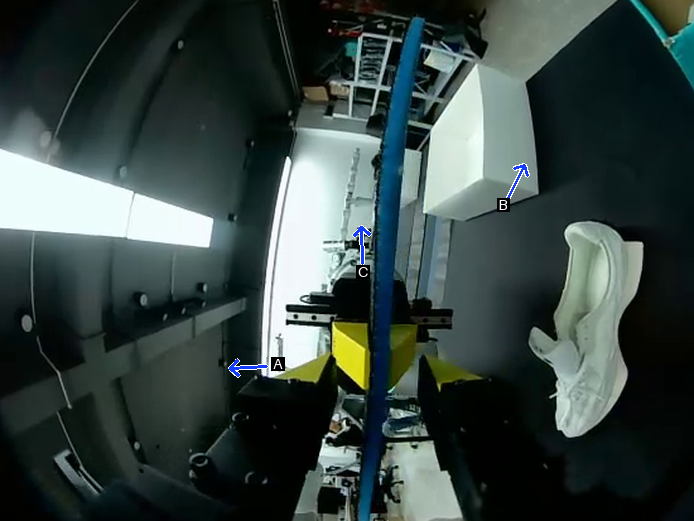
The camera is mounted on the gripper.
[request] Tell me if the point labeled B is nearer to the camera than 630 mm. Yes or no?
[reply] Yes
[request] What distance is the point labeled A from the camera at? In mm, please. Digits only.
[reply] 4862
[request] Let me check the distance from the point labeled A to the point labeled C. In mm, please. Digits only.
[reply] 3938
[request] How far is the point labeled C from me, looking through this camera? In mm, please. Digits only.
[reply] 4342
